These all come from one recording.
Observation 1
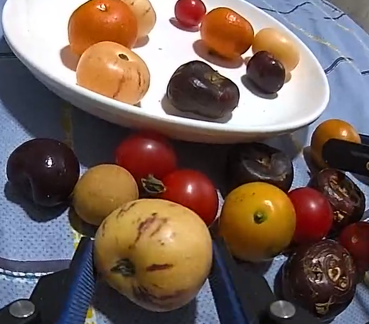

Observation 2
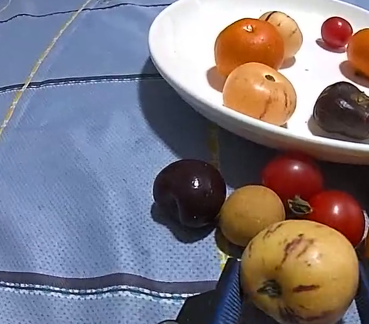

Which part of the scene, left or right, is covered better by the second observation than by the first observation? Left.
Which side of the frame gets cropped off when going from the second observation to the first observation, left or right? Left.
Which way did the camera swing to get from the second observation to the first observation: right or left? Right.
